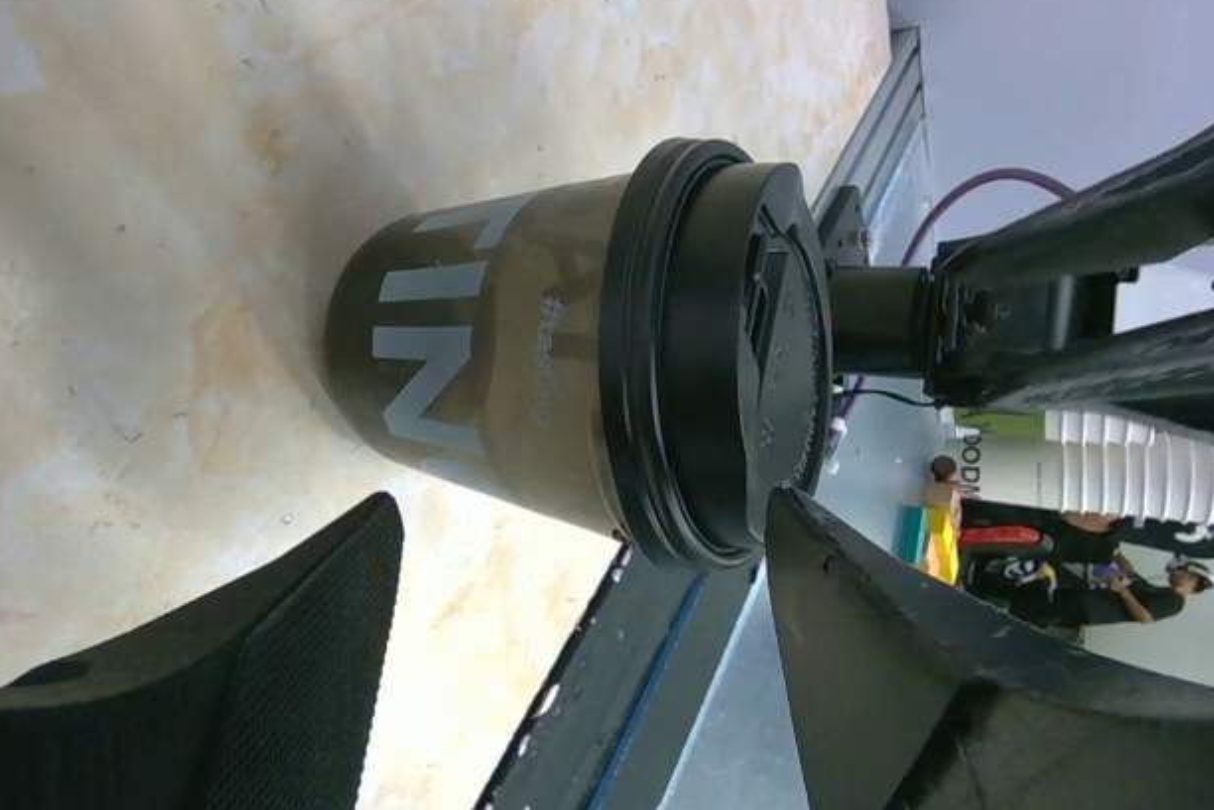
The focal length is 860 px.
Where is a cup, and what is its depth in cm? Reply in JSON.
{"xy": [578, 350], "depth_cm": 15.2}
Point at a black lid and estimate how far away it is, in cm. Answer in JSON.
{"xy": [713, 324], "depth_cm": 14.5}
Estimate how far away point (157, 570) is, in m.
0.180
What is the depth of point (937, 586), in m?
0.100
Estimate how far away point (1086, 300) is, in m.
0.399
